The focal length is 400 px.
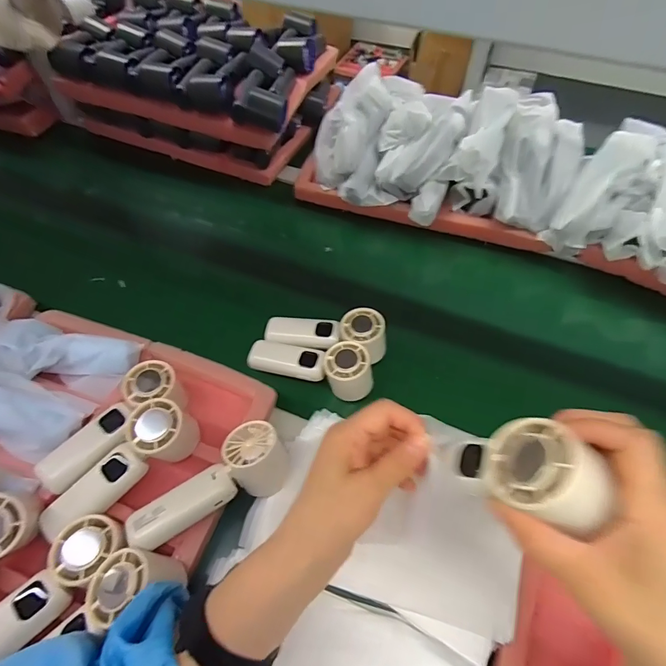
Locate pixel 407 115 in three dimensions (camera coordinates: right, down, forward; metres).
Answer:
(0.117, -0.344, 0.627)

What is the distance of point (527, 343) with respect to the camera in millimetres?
700

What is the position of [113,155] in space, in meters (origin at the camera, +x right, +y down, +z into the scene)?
(-0.551, -0.446, 0.994)

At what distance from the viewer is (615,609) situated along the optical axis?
19.9 centimetres

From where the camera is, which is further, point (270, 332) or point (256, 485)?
point (270, 332)

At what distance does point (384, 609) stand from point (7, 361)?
477 mm

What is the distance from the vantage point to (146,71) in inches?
26.48

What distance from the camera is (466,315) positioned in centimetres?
73.4

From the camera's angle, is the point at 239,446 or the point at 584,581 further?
the point at 239,446

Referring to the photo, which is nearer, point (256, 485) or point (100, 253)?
point (256, 485)

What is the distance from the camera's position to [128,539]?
0.34 meters

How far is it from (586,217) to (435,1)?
2.923 ft

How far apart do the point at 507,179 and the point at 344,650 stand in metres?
0.63

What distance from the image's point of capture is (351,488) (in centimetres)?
25.2

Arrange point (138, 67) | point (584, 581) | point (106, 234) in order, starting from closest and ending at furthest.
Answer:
point (584, 581) < point (138, 67) < point (106, 234)

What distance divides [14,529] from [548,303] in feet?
2.48

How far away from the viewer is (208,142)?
735 millimetres

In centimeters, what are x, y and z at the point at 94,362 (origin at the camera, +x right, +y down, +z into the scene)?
(-27.2, 3.3, 45.2)

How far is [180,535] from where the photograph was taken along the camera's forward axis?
371 millimetres

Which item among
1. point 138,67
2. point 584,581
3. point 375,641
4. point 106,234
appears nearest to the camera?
point 584,581

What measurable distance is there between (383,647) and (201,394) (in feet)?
1.01

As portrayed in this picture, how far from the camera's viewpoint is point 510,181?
60.7 cm

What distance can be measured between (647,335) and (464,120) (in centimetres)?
44.3
